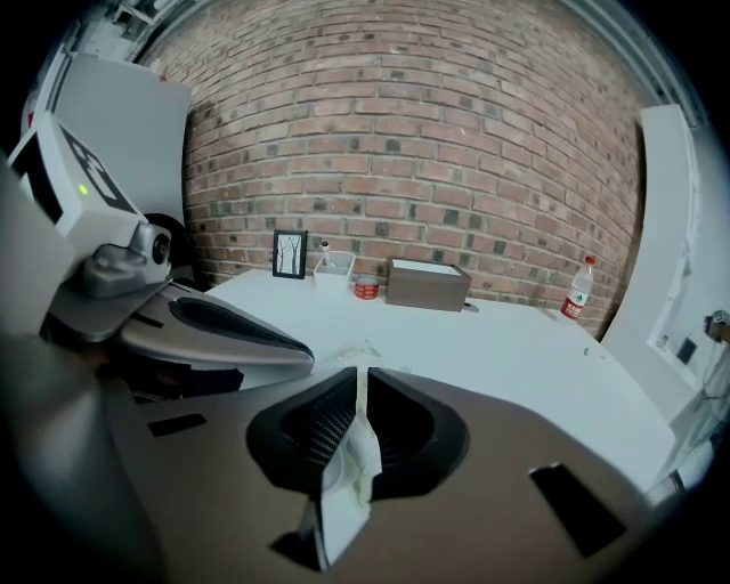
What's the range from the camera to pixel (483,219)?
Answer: 417 millimetres
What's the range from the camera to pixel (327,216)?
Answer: 473 millimetres
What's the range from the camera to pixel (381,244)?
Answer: 487 millimetres
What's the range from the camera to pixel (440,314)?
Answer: 392 millimetres
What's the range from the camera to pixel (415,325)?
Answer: 347 millimetres
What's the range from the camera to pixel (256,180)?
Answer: 447 millimetres
